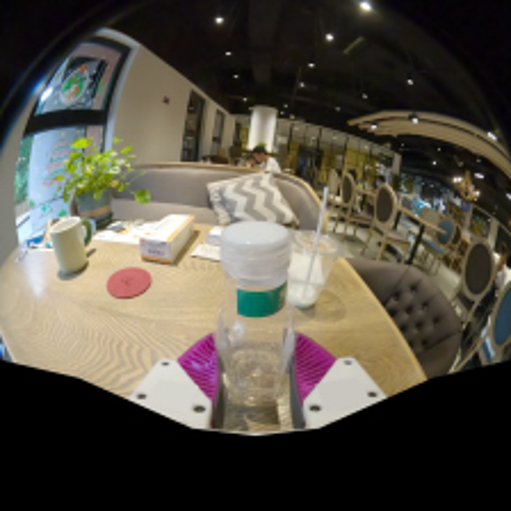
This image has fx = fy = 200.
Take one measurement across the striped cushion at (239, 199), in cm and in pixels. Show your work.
Real span ~ 48.8 cm
Endpoints: (211, 199), (284, 199)
Span in the image = 284 - 211 = 73 px
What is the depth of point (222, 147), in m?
5.271
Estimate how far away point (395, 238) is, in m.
1.900
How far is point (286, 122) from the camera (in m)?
4.999
